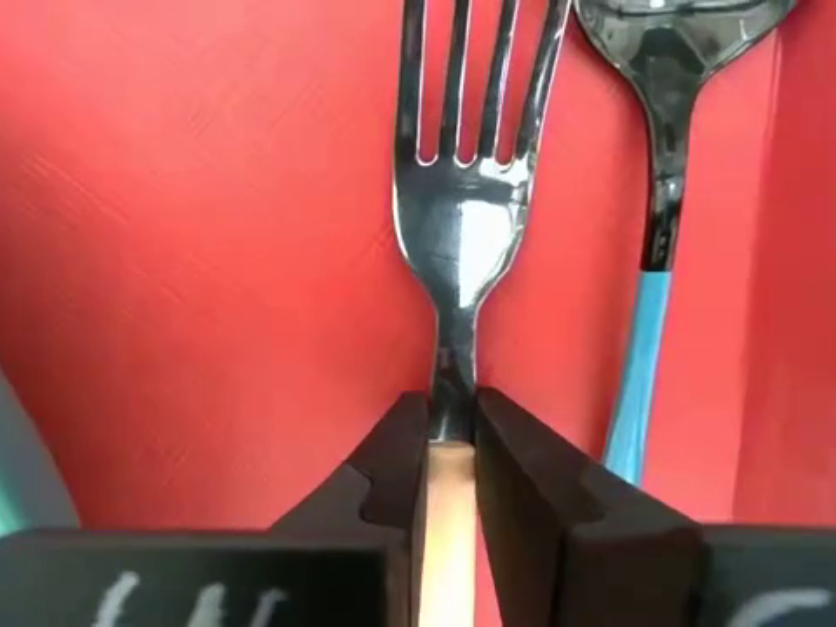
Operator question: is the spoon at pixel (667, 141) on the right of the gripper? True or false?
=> true
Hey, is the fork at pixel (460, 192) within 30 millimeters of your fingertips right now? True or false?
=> false
